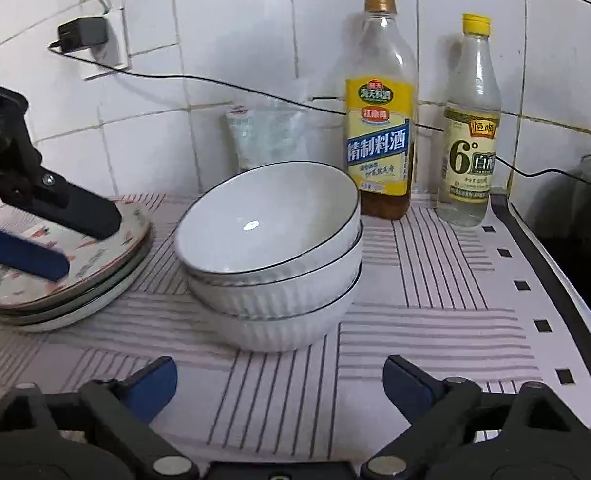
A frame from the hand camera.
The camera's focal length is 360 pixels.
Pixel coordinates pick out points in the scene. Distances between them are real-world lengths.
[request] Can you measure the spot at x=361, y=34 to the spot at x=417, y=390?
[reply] approximately 43.4 centimetres
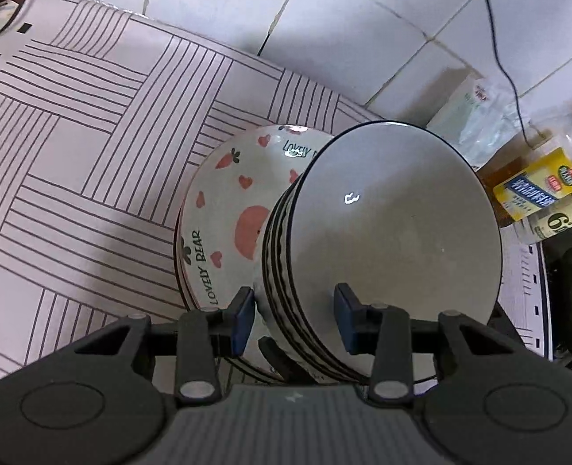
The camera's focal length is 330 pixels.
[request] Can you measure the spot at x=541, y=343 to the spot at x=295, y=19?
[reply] approximately 62.3 centimetres
